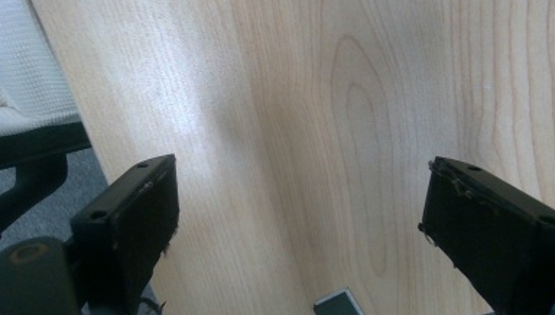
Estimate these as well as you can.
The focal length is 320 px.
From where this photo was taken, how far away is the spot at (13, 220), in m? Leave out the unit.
0.298
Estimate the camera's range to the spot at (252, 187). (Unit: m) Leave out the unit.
0.156
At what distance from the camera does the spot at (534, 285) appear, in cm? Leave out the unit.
6.6
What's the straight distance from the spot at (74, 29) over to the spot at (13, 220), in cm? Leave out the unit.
26.4
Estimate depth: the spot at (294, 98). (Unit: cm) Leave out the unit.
14.6
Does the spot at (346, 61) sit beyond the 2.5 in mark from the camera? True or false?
true
